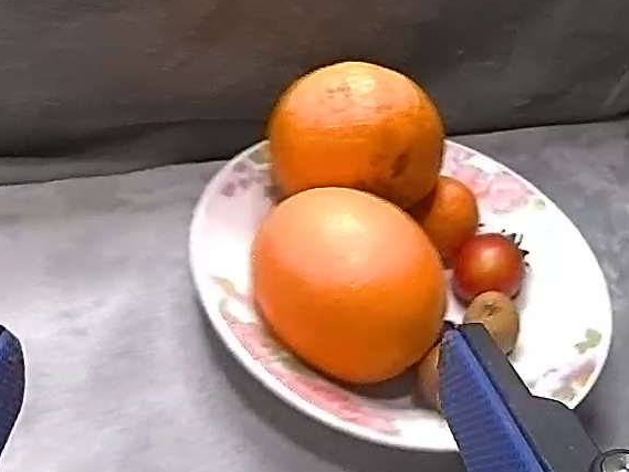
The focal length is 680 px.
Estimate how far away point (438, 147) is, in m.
0.27
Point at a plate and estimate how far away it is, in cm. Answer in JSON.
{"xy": [566, 308], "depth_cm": 26.0}
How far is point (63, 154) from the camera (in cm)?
33.1
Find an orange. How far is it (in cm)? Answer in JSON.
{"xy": [345, 274], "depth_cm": 21.5}
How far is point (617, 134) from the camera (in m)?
0.42
